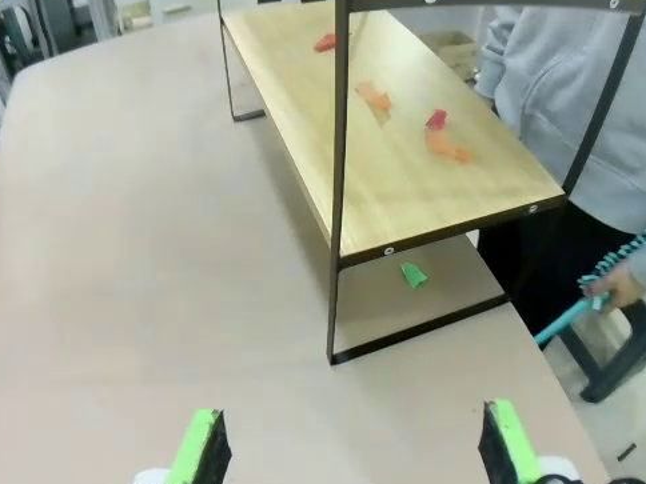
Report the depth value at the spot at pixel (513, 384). 425 mm
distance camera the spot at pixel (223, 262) 517 mm
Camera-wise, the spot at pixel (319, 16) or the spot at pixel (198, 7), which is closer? The spot at pixel (319, 16)
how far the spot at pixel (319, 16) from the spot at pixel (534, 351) 462 mm
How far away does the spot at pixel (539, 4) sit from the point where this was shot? 211 mm
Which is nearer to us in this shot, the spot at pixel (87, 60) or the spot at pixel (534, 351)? The spot at pixel (534, 351)
